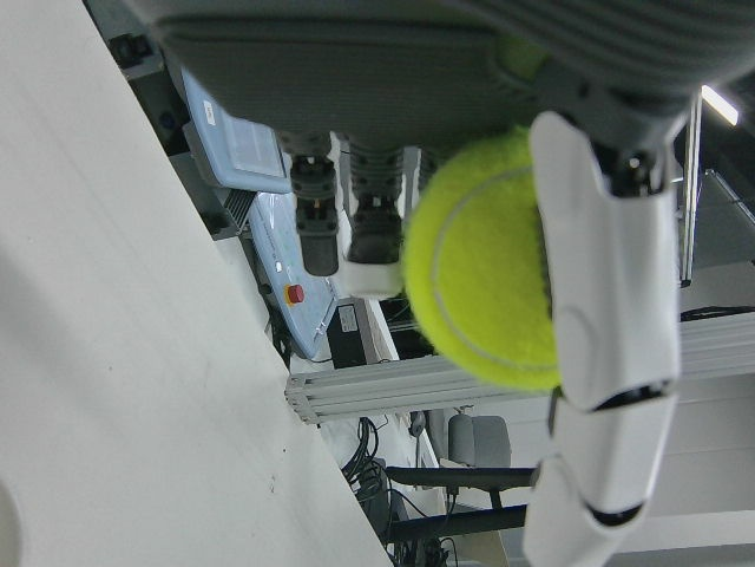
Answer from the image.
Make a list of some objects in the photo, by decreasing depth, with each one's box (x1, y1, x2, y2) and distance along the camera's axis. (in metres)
blue control box: [248, 193, 339, 359], 0.925 m
red emergency stop button: [284, 285, 304, 305], 0.861 m
blue control box: [182, 70, 291, 193], 0.637 m
aluminum profile beam: [285, 314, 755, 423], 0.554 m

